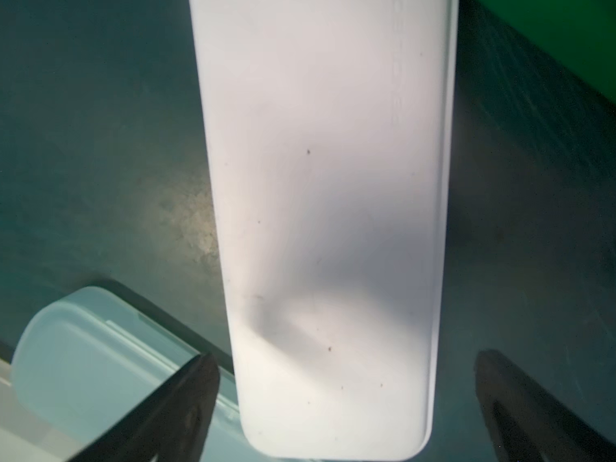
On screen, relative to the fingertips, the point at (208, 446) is lower.
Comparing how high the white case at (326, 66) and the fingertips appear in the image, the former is higher.
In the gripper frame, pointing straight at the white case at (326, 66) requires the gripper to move up.
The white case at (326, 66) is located 0.099 meters from the end effector's fingertips.
